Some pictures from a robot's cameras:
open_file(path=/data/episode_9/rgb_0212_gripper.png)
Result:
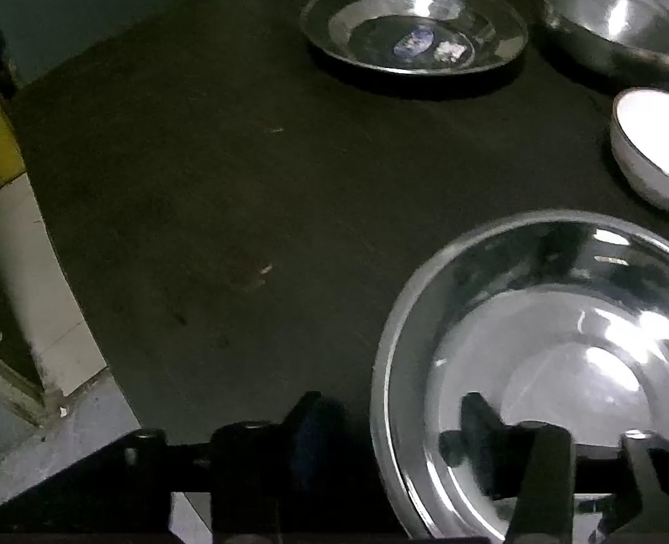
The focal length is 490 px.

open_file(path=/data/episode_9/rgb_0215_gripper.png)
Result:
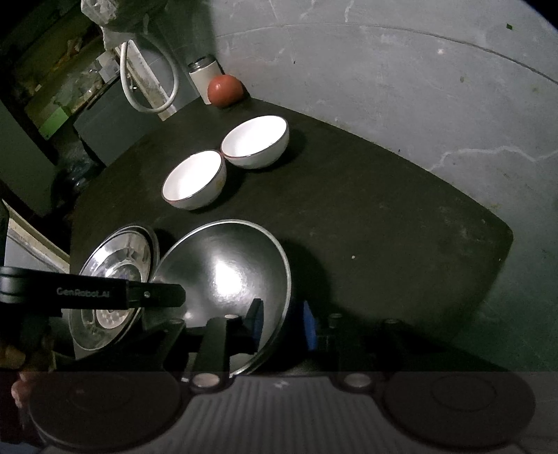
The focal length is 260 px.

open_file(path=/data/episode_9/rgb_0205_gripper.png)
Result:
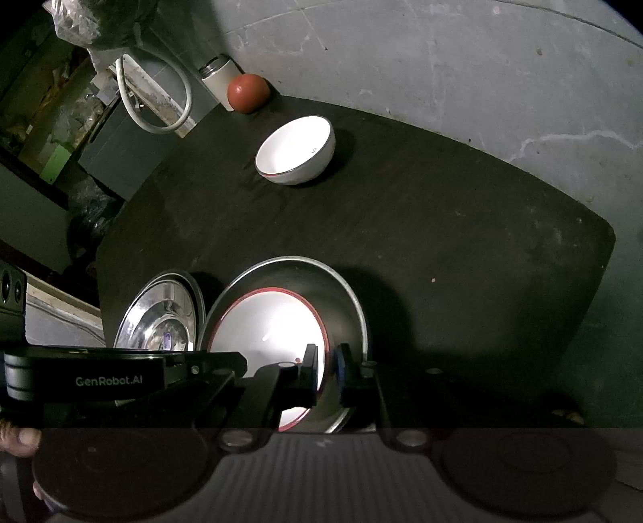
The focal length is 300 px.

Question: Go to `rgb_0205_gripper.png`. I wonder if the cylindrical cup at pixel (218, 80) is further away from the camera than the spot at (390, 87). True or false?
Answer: true

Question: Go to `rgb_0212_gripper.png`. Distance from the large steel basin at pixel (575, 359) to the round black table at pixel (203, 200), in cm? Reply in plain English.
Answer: From the round black table at pixel (203, 200) to the large steel basin at pixel (575, 359) it is 19 cm.

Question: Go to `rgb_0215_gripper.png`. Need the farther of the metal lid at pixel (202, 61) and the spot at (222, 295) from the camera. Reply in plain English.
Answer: In terms of distance to the camera, between the metal lid at pixel (202, 61) and the spot at (222, 295) the larger belongs to the metal lid at pixel (202, 61).

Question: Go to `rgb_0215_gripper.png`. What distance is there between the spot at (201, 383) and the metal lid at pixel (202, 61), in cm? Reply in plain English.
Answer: Taking depth into account, the spot at (201, 383) and the metal lid at pixel (202, 61) are 58 cm apart.

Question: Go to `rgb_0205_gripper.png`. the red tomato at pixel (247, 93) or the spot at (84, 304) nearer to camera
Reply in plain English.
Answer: In the comparison between the red tomato at pixel (247, 93) and the spot at (84, 304), the closer to the camera is the red tomato at pixel (247, 93).

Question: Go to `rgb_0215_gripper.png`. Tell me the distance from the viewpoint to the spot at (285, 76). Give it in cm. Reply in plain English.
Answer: The spot at (285, 76) appears at a camera distance of 33 cm.

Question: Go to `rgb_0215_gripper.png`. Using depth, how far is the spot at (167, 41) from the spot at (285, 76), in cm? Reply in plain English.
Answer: A string stretched from the spot at (167, 41) to the spot at (285, 76) would measure 51 cm.

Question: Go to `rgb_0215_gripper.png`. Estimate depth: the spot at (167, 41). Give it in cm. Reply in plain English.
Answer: The spot at (167, 41) sits 53 cm from the camera.

